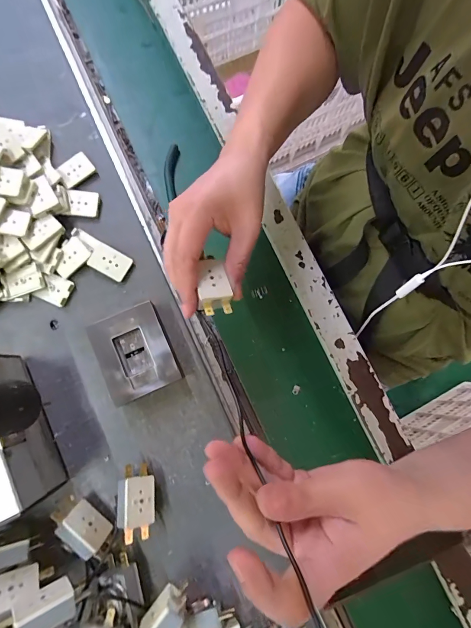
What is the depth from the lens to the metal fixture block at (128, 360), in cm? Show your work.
Edges: (116, 314), (149, 393)
Real span across the line of sight ≈ 8.2 cm
Span in the image = √((149 - 116)² + (393 - 314)²) = 86 px
Focal length ≈ 340 px
Depth = focal length × real span / span in the image = 340 × 8.2 / 86 = 32.4 cm
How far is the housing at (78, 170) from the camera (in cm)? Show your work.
Edges: (63, 184), (92, 163)
Real span across the line of sight ≈ 3.9 cm
Span in the image = √((92 - 63)² + (184 - 163)²) = 36 px
Depth = focal length × real span / span in the image = 340 × 3.9 / 36 = 36.8 cm
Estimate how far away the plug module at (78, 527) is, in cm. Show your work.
Edges: (58, 505), (102, 546)
Real span across the line of sight ≈ 5.2 cm
Span in the image = √((102 - 58)² + (546 - 505)²) = 60 px
Depth = focal length × real span / span in the image = 340 × 5.2 / 60 = 29.5 cm
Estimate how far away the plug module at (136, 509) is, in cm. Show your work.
Edges: (131, 466), (130, 545)
Real span across the line of sight ≈ 7.0 cm
Span in the image = √((131 - 130)² + (545 - 466)²) = 79 px
Depth = focal length × real span / span in the image = 340 × 7.0 / 79 = 30.1 cm
